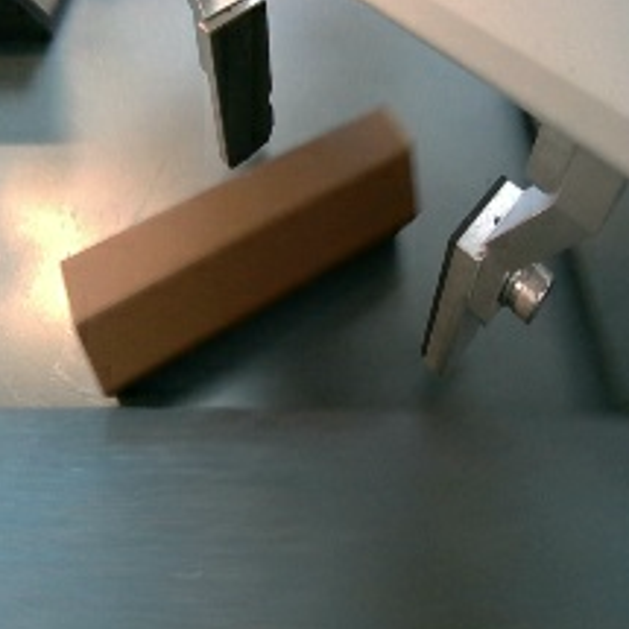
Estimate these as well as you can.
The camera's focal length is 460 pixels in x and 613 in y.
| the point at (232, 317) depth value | 127 millimeters |
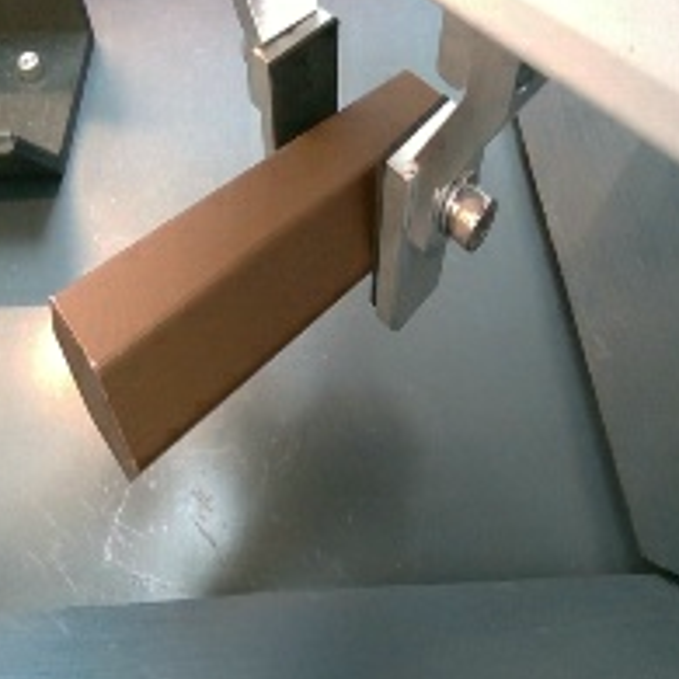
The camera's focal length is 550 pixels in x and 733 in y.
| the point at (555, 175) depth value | 221 millimeters |
